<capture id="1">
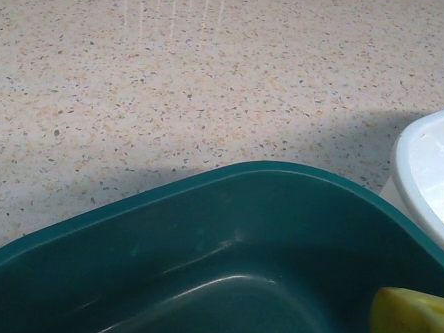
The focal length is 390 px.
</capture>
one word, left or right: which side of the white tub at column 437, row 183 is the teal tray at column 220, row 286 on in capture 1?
left
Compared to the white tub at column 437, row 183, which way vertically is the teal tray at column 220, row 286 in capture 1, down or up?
down
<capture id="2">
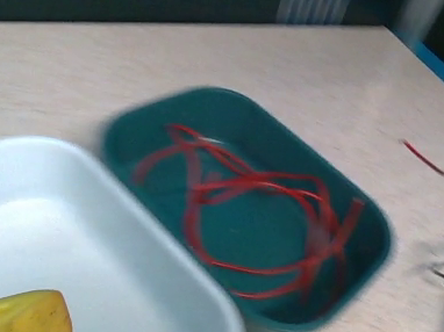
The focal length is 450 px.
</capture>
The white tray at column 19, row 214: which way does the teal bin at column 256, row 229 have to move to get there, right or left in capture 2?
left
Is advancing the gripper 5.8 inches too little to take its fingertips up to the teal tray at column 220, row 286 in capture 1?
nope
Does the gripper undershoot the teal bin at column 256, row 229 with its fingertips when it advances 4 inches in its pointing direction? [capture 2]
yep
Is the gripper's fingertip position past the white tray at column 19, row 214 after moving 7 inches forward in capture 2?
nope
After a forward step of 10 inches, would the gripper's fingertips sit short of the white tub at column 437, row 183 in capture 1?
nope
